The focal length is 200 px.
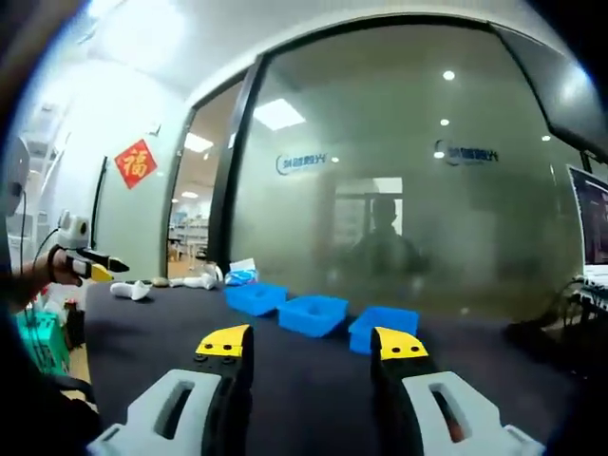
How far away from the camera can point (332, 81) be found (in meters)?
0.739

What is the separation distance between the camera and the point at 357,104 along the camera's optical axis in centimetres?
67.6

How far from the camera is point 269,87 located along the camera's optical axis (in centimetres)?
94.6

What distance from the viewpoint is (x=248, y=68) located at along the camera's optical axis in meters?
1.112

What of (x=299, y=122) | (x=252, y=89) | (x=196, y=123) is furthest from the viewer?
(x=196, y=123)

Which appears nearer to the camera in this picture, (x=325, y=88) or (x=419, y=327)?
(x=419, y=327)

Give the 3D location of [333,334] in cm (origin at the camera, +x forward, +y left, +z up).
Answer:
(40.4, -4.5, -22.1)

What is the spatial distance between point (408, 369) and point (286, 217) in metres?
0.765

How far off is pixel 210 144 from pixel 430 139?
152.8 cm

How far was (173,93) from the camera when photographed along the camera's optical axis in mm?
1244

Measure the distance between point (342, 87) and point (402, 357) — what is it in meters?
0.955

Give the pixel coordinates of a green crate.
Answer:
(43, 343)

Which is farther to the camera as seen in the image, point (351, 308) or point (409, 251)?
point (351, 308)

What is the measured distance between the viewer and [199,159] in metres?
1.412

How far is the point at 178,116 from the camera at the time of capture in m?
1.364

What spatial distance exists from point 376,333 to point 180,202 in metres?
1.937

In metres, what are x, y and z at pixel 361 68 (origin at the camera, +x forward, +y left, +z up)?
(0.669, -0.219, 0.758)

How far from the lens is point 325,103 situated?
29.48 inches
